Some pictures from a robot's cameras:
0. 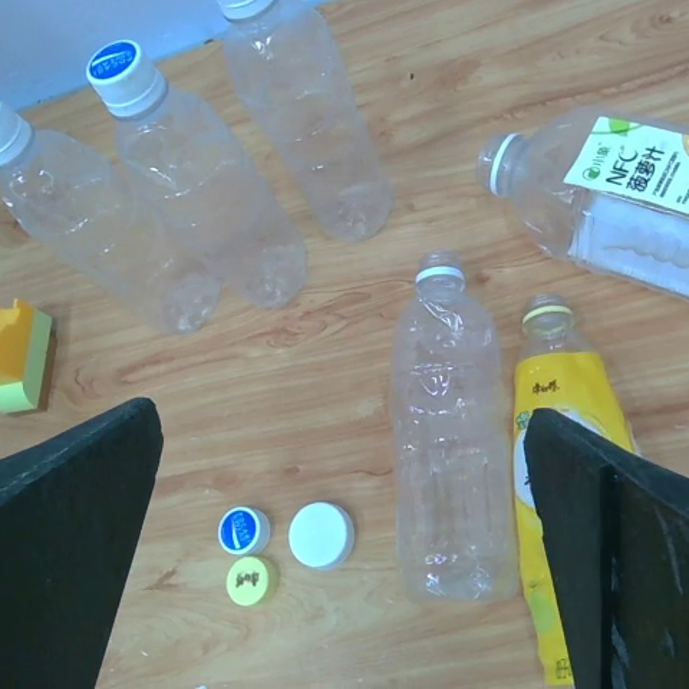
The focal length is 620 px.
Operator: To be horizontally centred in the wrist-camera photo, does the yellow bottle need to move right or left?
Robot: left
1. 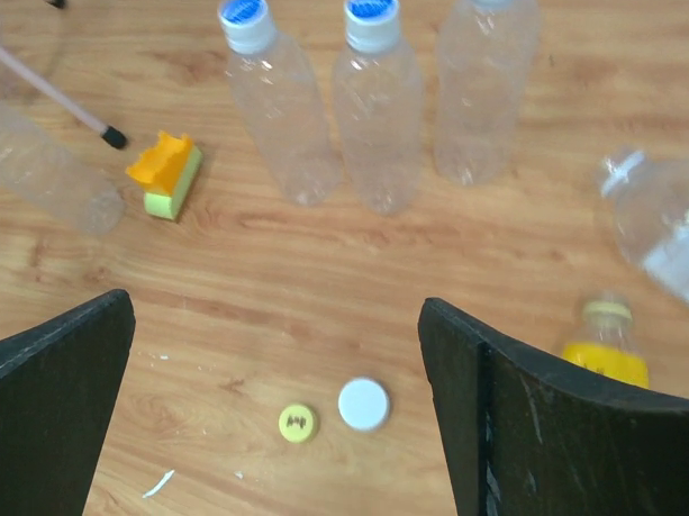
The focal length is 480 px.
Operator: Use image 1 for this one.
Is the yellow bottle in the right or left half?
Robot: right
